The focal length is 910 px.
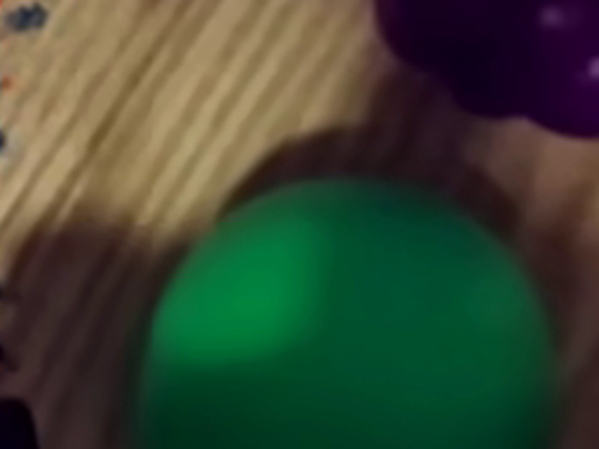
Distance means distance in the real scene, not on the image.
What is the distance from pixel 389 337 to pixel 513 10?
0.045 metres

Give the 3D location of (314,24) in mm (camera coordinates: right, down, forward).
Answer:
(2, -34, 153)

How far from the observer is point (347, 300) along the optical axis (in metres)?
0.113

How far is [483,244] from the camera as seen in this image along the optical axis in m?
0.122

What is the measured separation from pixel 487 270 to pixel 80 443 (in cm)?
8.7

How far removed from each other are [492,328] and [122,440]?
8.0 cm

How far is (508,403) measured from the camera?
11.5 centimetres

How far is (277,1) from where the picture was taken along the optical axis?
15.2cm

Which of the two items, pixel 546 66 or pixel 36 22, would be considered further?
pixel 36 22

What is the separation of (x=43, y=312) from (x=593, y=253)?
99 millimetres

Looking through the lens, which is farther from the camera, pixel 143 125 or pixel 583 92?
pixel 143 125

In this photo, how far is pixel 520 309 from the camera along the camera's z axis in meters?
0.119

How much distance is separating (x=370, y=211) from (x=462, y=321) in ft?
0.062

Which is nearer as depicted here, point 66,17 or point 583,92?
point 583,92

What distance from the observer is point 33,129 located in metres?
0.155

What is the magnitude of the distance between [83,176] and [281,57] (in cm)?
4.0

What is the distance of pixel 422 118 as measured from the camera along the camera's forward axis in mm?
155

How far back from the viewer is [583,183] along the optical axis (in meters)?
0.156

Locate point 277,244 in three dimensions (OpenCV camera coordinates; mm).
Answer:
(-3, 3, 118)

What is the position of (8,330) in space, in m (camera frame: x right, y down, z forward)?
(-0.053, 0.019, 0.160)

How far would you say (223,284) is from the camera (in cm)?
11.9
